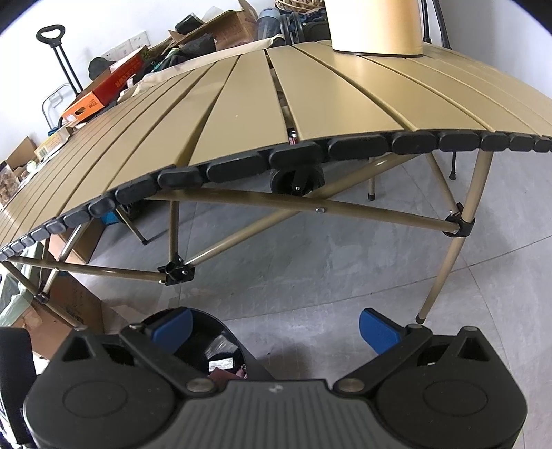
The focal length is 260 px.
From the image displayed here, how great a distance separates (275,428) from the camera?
43 millimetres

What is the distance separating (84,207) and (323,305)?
1.785 ft

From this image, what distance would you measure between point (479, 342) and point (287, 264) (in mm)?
628

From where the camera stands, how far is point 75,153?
10.84 inches

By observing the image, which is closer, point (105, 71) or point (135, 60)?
point (135, 60)

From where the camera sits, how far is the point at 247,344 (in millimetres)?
570

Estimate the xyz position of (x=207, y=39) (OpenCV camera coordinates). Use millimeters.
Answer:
(-185, -552, 493)

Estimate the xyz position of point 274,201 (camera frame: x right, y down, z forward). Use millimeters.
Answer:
(-3, -45, 240)

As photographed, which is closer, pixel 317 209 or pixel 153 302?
pixel 317 209

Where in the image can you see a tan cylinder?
(375,25)

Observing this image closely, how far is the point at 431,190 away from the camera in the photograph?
755 mm

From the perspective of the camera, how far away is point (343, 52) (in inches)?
10.99

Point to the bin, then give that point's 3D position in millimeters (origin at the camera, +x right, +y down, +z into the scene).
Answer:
(220, 345), at (-115, 198, 488)

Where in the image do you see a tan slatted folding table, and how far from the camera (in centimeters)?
[241, 96], 19.3 centimeters

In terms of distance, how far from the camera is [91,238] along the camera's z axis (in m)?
0.95

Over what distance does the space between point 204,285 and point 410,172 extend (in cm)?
81.0

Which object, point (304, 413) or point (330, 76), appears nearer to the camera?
point (304, 413)

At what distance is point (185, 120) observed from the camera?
0.597 feet

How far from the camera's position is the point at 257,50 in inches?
18.35

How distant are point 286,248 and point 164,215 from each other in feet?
1.83
